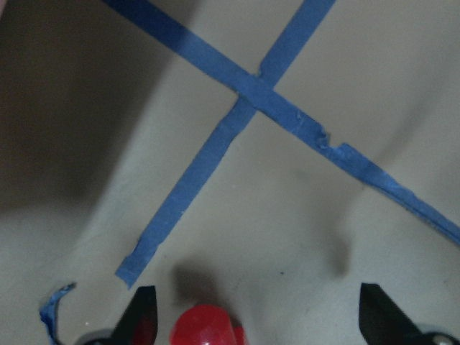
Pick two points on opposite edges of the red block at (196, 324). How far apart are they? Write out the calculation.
Physical span ≈ 2.5 cm
Edge pixels: (175, 324), (232, 324)
Span in the image = 232 − 175 = 57 px
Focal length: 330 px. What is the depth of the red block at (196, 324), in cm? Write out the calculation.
Distance = focal length × physical span ÷ span in the image = 330 × 2.5 ÷ 57 = 14.5 cm
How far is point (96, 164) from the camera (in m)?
0.144
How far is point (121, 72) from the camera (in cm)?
13.5
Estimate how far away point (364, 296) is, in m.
0.140
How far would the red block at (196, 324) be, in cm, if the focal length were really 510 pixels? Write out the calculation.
Distance = focal length × physical span ÷ span in the image = 510 × 2.5 ÷ 57 = 22.4 cm
